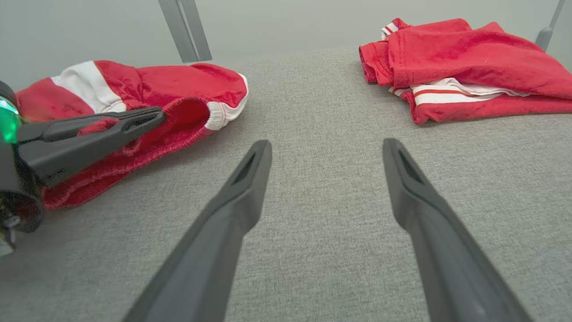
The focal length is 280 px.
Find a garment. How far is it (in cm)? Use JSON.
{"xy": [468, 73], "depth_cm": 26.0}
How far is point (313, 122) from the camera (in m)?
0.26
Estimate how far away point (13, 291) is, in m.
0.16
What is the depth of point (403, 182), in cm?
8.4
